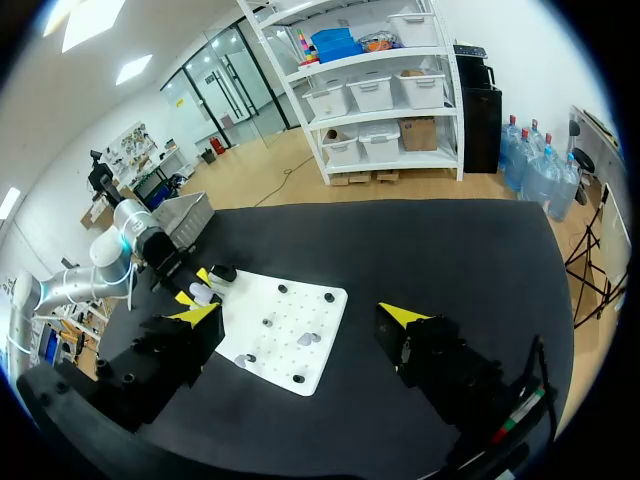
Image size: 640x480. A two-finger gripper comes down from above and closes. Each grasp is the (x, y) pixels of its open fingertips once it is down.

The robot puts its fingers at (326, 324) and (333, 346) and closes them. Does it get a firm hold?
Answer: No

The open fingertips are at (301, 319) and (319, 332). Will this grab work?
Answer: No

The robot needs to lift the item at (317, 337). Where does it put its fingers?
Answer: [[308, 361], [314, 323]]

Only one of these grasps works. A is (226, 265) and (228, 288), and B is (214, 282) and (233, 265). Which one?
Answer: A

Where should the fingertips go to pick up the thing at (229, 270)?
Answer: [[225, 290], [235, 263]]

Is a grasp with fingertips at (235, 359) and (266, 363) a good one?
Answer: Yes

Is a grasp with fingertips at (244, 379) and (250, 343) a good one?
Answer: Yes

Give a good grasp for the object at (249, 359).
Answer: [[248, 383], [249, 341]]

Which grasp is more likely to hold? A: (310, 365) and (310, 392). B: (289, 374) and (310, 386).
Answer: B

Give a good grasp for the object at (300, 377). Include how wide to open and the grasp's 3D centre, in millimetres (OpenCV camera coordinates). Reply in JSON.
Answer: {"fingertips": [[300, 391], [301, 368]], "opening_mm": 32, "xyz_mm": [-8, 183, 219]}

